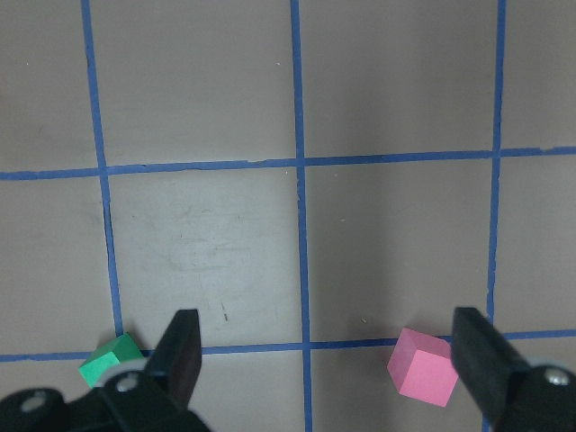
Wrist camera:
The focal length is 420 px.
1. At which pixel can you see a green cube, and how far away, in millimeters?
(107, 360), 490 mm
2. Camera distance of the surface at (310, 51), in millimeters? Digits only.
489
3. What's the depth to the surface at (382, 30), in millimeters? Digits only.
487
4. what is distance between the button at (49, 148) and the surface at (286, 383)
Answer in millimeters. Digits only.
not in view
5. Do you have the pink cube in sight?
yes
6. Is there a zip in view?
no
